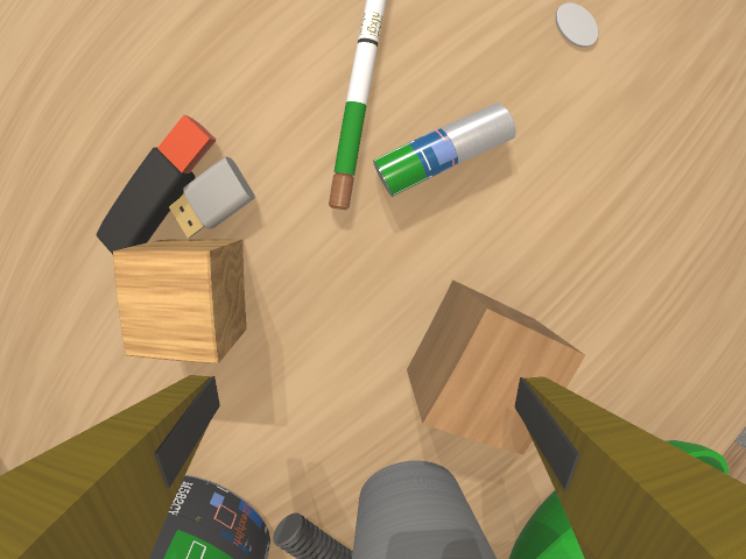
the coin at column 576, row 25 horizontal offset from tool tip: Right by 8.8 cm
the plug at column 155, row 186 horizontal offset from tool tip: Left by 7.4 cm
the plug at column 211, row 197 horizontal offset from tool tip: Left by 5.4 cm
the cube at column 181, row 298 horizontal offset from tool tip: Left by 5.5 cm
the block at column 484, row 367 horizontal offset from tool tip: Right by 3.4 cm
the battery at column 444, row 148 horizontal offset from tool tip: Right by 2.5 cm
